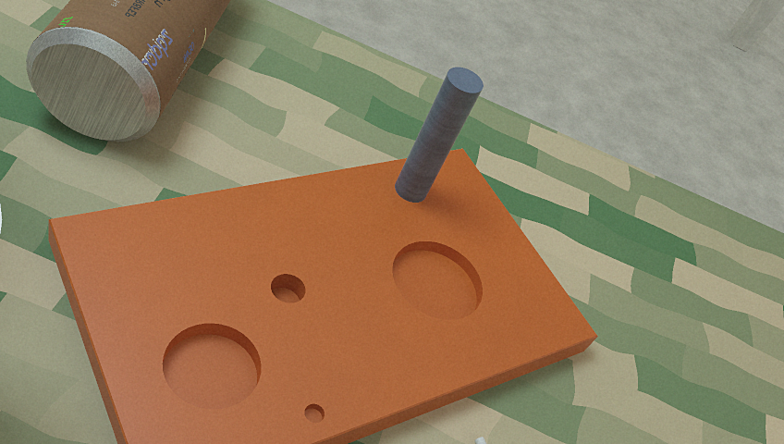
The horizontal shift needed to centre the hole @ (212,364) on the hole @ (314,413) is 3.8 centimeters.
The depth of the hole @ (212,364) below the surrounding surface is 0.7 centimeters.
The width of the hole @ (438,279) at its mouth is 3.9 centimeters.
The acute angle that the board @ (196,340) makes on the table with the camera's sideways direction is 29°.
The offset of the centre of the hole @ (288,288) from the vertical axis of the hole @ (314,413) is 5.1 centimeters.
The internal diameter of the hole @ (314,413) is 0.7 centimeters.
